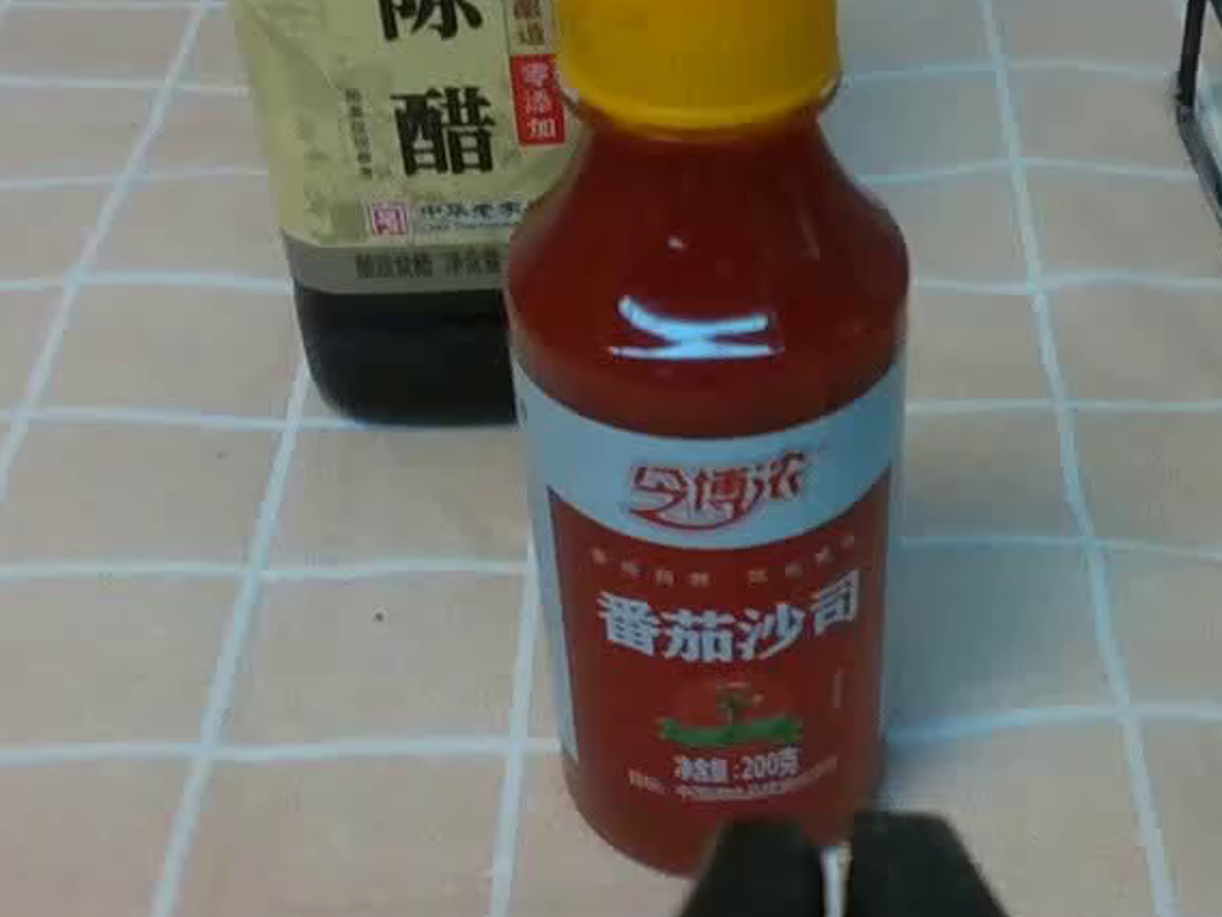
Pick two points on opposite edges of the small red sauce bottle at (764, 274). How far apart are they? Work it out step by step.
Actual span ≈ 4.6 cm
Endpoints: (508, 274), (908, 274)
Span in the image = 908 - 508 = 400 px
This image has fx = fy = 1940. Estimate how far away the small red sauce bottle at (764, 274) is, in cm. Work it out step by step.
Distance from the camera = focal length × actual span / span in the image = 1940 × 4.6 / 400 = 22.3 cm
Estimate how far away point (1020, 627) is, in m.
0.319
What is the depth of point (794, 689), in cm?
24.8
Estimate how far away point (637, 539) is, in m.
0.230
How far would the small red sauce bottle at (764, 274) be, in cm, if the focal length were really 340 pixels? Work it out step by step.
Distance from the camera = focal length × actual span / span in the image = 340 × 4.6 / 400 = 3.9 cm
